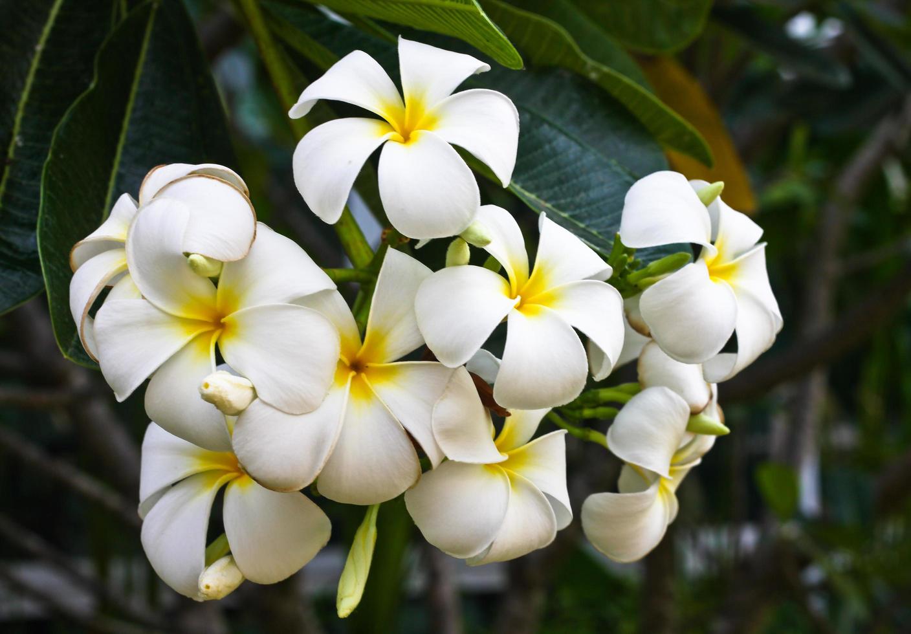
The physical width of the frangipani flower bunch comes out to 22.1 centimeters.
A grasp on the white plumeria flower at (355, 404) requires a jaw opening of about 7.8 centimeters.
The length of the white petal at (748, 318) is about 4.9 centimeters.
The Euclidean distance from the white plumeria flower at (355, 404) to the pale green unopened bud at (357, 565) measures 6.7 centimeters.
The actual length of the pale green unopened bud at (357, 565) is close to 4.0 centimeters.
